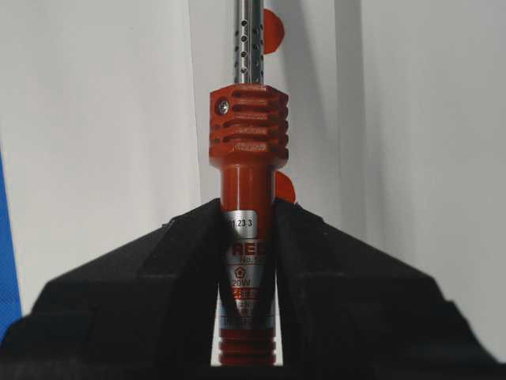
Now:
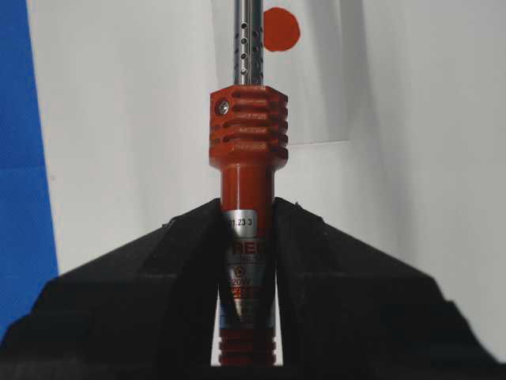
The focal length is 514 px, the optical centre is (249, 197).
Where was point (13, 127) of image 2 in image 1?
out of view
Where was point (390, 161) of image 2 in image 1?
hidden
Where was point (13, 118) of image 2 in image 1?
out of view
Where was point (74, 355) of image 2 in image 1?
on the gripper
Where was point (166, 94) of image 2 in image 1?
hidden
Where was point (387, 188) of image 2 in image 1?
hidden
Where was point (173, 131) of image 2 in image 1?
hidden
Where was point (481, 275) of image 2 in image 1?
out of view
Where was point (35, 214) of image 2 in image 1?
hidden
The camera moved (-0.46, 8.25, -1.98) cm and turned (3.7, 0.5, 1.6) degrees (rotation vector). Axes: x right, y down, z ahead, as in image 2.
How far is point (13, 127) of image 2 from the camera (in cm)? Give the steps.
Match in image 1: out of view, so can't triangulate
Depth by eye: about 24.7 cm
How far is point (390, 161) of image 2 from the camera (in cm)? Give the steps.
Match in image 1: hidden, so can't triangulate
Depth by eye: about 23.8 cm
